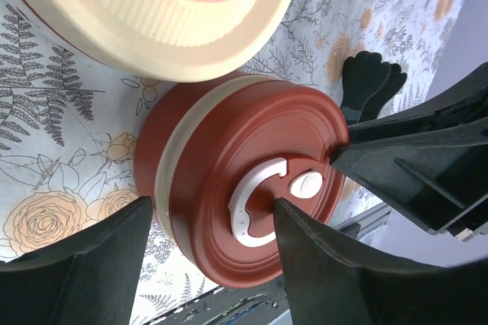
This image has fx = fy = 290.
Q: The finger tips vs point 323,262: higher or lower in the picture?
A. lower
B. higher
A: B
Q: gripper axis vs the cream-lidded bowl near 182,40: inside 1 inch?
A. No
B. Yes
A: A
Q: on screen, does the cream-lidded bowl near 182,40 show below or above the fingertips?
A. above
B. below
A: A
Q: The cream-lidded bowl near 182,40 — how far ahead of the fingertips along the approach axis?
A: 2.0 centimeters
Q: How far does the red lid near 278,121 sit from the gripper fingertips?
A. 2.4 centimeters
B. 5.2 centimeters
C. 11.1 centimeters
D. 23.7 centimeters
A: B
